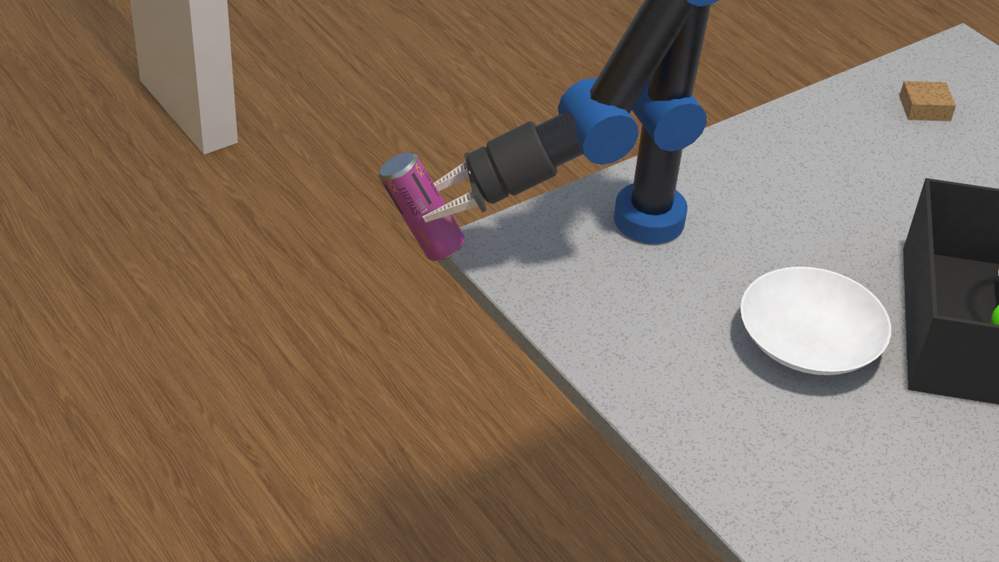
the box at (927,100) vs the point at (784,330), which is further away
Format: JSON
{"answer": "box at (927,100)"}
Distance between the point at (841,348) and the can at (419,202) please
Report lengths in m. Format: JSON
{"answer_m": 0.54}
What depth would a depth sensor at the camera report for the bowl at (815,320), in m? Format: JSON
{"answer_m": 1.89}
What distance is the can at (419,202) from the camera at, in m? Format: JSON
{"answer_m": 1.82}
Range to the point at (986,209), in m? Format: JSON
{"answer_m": 1.94}
